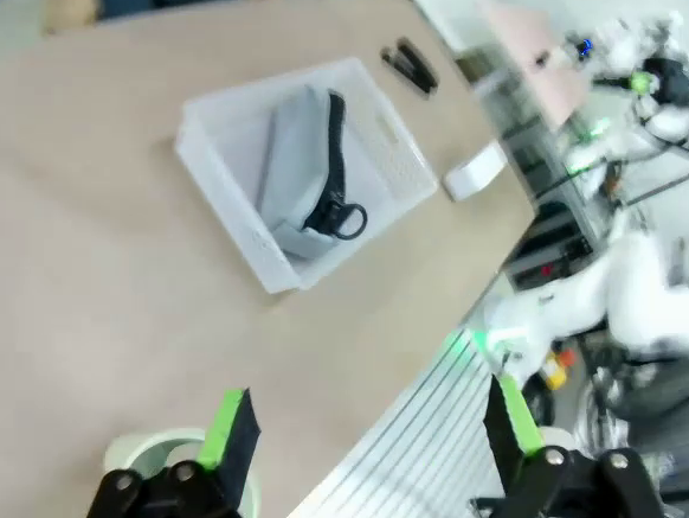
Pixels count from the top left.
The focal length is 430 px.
camera to the spot at (397, 355) distance pls
Use cm. No need to be exact. 55
camera to the basket at (225, 204) distance pls
Use cm. No need to be exact. 42
camera to the spot at (107, 87) distance pls
Use cm. No need to be exact. 40
